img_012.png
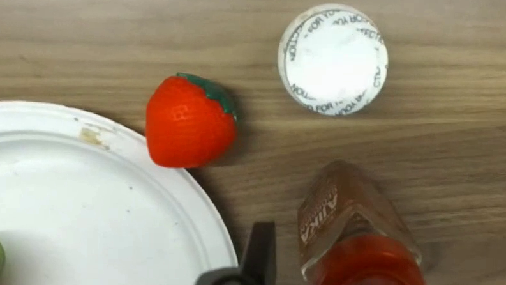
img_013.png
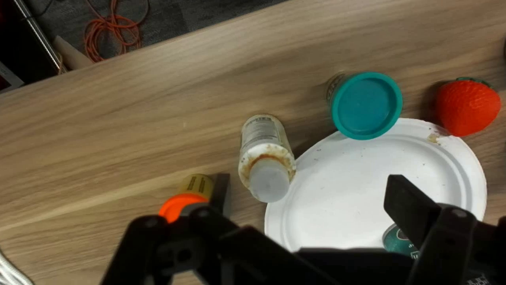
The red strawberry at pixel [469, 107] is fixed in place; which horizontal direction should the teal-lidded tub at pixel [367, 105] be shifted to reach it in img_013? right
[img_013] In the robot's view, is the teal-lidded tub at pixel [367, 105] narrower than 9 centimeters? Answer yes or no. yes
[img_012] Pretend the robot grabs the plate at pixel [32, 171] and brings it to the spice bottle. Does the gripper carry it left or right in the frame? right
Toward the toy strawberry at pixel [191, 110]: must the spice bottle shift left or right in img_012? left
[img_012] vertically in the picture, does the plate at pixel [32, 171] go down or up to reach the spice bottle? down
